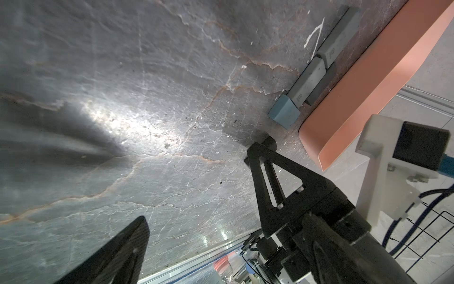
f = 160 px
The TCP must translate sideways to align with the dark grey eraser at pixel <346, 28>, by 0.109 meters to the right.
Depth-wise, along the approach, the dark grey eraser at pixel <346, 28> lies in front of the fingers by 0.107 meters.
In the tool frame, the dark grey eraser at pixel <346, 28>'s up/down displacement from the approach line is 0.104 meters up.
